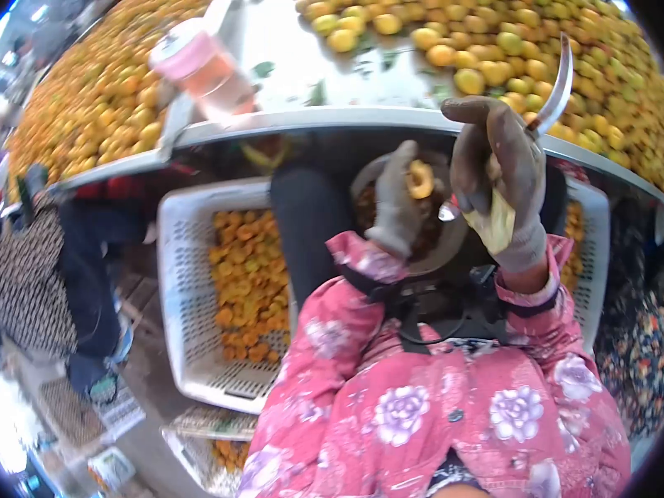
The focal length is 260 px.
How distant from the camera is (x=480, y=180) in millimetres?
150

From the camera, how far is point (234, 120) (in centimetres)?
29.0

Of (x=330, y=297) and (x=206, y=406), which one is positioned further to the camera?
(x=206, y=406)

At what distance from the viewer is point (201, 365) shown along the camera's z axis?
2.148 ft

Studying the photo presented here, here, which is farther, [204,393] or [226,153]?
[226,153]

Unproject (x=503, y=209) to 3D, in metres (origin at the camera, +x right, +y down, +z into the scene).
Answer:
(0.109, -0.024, 0.133)

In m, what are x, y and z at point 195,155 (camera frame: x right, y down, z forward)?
(-0.409, -0.283, 0.654)

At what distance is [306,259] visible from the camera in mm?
312

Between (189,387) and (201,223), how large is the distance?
488mm

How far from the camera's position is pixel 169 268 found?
54.5 centimetres

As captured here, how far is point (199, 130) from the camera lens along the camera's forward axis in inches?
11.40

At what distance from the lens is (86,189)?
0.52m

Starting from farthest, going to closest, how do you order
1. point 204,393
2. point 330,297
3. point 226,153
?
point 226,153, point 204,393, point 330,297

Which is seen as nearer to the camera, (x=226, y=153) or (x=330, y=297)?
(x=330, y=297)

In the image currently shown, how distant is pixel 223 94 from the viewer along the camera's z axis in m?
0.26

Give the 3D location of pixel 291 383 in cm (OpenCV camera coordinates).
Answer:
(-4.5, 15.7, 26.5)

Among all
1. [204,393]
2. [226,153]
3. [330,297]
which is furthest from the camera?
[226,153]

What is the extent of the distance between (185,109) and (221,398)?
0.66 meters

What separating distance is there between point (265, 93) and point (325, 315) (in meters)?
0.34

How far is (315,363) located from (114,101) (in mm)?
701

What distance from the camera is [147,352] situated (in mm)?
921

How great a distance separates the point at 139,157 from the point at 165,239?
263mm

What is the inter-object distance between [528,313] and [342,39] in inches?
17.36
